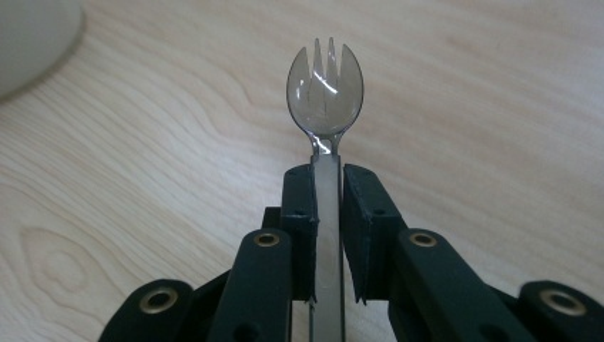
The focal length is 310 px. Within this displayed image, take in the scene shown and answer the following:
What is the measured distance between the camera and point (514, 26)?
194mm

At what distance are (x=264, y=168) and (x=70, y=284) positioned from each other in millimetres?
99

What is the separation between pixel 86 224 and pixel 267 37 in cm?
14.9

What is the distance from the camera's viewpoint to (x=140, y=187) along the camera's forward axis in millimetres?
155

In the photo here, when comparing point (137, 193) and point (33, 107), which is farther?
point (33, 107)

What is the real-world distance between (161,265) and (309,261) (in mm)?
90

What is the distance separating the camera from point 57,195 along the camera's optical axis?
156 millimetres

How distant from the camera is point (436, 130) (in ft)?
0.527

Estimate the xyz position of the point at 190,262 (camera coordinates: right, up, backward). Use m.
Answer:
(-0.049, -0.041, -0.136)

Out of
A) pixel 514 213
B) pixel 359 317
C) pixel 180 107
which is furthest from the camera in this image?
pixel 180 107

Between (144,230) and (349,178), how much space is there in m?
0.104

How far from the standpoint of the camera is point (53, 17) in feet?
0.620

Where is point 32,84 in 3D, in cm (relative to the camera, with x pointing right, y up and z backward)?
(-17.0, 5.4, -19.5)

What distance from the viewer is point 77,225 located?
0.148 m

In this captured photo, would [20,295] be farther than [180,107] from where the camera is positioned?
No

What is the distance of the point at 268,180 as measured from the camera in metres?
0.153

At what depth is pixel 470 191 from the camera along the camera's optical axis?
0.144 m

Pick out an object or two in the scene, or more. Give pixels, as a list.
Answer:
- clear spork [325,91]
